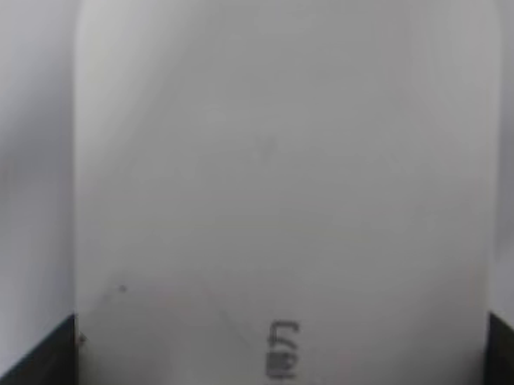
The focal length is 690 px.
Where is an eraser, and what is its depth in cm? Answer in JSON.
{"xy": [281, 267], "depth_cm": 10.1}
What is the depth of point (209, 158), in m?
0.100
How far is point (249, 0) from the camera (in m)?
0.100
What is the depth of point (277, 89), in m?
0.100
